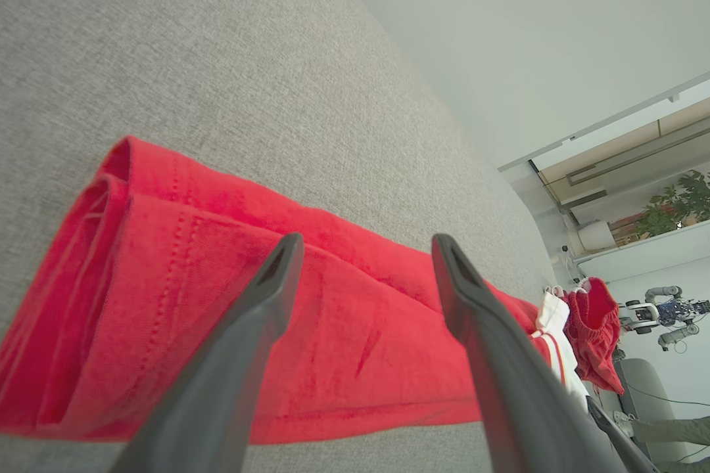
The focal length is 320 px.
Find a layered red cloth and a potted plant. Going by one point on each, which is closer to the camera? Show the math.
Layered red cloth: pixel (591, 329), depth: about 41.2 cm
Potted plant: pixel (693, 201), depth: about 323.7 cm
Comparison: 41.2 < 323.7
Answer: layered red cloth
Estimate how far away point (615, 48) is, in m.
0.64
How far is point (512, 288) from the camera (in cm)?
35.0
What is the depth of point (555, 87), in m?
0.73
